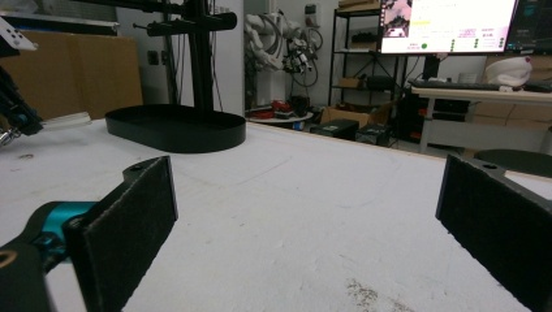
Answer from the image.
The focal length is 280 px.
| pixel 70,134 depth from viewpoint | 50 centimetres |
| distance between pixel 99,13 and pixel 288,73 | 194 centimetres |
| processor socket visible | No |
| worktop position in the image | 293,195 |
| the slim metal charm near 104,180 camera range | Not in this picture |
